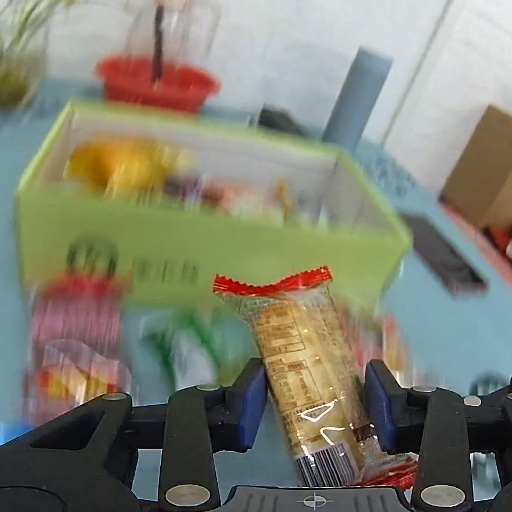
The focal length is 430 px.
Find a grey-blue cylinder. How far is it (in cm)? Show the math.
Position in the image: (367, 73)
Edges: (340, 92), (374, 106)
Apparent size = sqrt((374 - 340)**2 + (106 - 92)**2) = 37 px
Real size ~ 5.8 cm
Distance from the camera = focal length * real size / apparent size = 430 * 5.8 / 37 = 67.4 cm
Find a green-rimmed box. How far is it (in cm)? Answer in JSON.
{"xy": [173, 248], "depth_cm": 27.3}
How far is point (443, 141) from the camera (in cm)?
92.9
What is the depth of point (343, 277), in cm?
33.6
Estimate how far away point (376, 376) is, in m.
0.13
